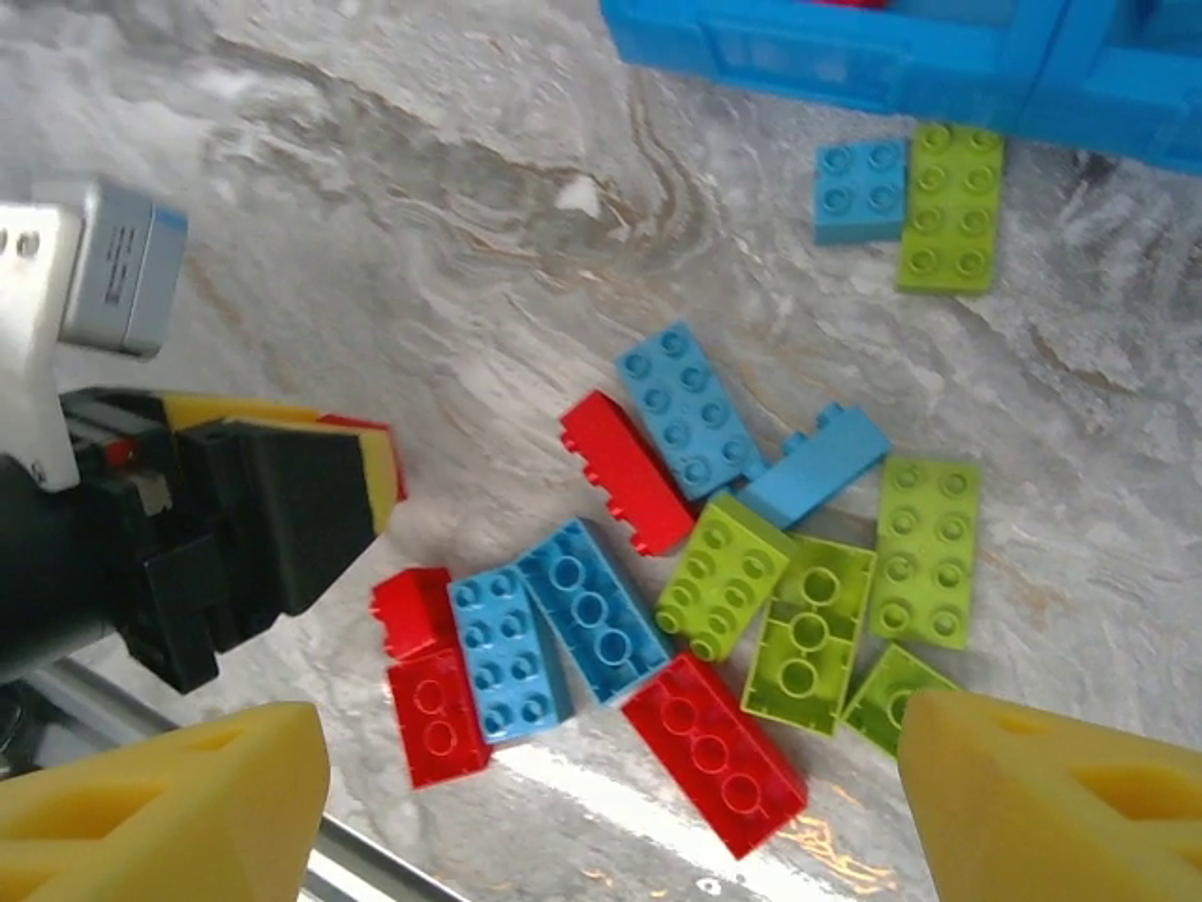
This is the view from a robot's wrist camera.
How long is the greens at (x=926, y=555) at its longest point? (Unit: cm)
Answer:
6.4 cm
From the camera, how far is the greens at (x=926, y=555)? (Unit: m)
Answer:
0.253 m
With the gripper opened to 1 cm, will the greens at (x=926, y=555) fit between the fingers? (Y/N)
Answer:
N
